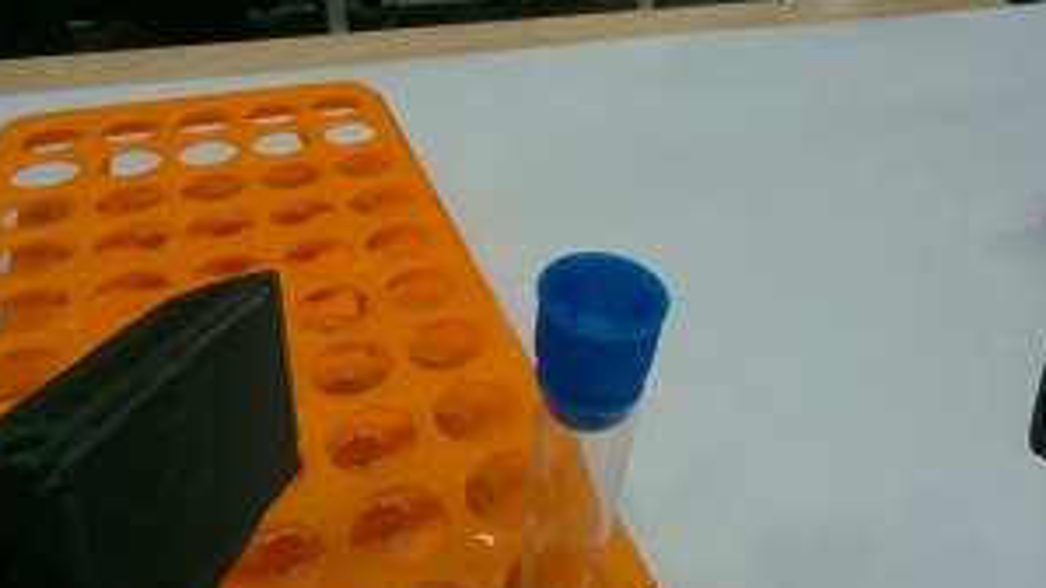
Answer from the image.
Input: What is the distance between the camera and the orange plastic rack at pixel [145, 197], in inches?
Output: about 8.8 in
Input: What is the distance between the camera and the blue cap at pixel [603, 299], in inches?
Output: about 3.8 in
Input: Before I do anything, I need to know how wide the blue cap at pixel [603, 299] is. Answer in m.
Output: about 0.014 m
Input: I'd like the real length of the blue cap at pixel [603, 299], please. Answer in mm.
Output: about 23 mm
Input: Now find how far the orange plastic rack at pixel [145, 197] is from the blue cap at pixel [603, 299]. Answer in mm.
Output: about 185 mm
